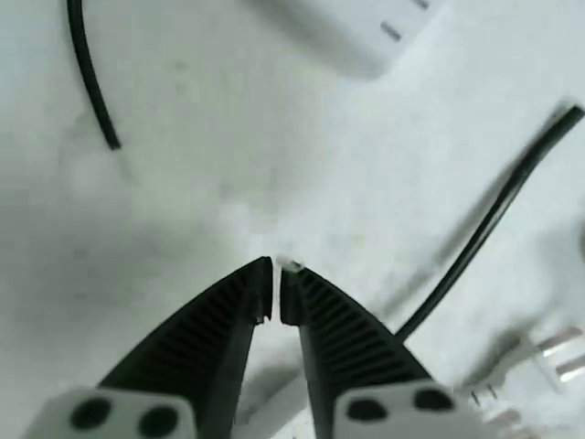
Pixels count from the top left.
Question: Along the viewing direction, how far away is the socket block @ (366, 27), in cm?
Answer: 14.2 centimetres

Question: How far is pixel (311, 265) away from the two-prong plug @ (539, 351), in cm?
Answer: 9.0 centimetres

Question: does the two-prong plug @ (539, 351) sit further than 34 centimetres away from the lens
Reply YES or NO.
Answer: NO

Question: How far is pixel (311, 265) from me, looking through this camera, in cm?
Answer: 15.4 centimetres

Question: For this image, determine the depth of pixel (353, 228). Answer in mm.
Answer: 151 millimetres

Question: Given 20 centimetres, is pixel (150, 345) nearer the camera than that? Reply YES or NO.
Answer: YES

